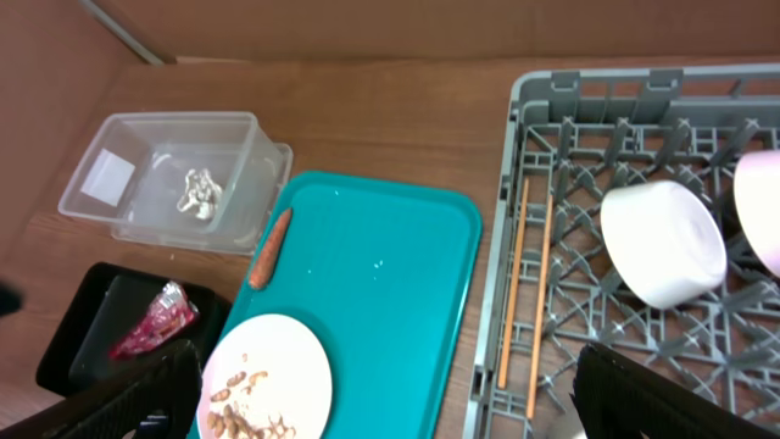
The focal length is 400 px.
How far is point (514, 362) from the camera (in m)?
0.42
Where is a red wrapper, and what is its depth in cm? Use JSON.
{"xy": [172, 312], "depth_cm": 55.4}
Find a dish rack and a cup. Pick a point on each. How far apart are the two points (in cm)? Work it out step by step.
Dish rack: pixel (597, 135), depth ≈ 48.4 cm
Cup: pixel (659, 229), depth ≈ 32.7 cm
Difference in the image plane ≈ 11.6 cm
Depth difference = 48.4 - 32.7 = 15.7 cm
Distance = sqrt(difference in the image plane^2 + depth difference^2) = sqrt(11.6^2 + 15.7^2) = 19.5 cm
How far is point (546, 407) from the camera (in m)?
0.39
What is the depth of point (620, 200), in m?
0.35
